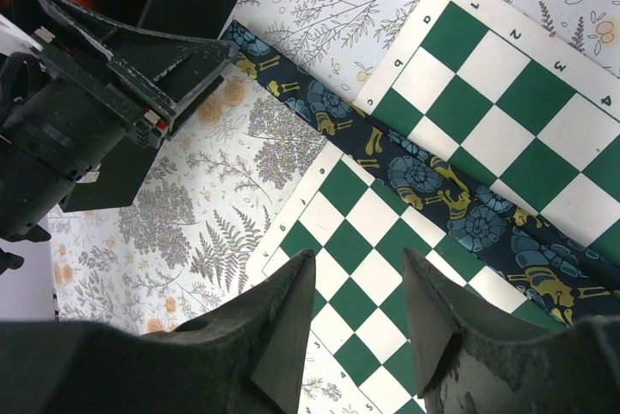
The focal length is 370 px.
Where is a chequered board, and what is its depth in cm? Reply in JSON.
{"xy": [489, 92], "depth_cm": 26.6}
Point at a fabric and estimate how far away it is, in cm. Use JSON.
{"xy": [532, 254], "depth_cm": 25.1}
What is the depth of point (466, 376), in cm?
6.1
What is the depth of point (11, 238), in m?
0.26
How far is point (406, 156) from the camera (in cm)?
29.0
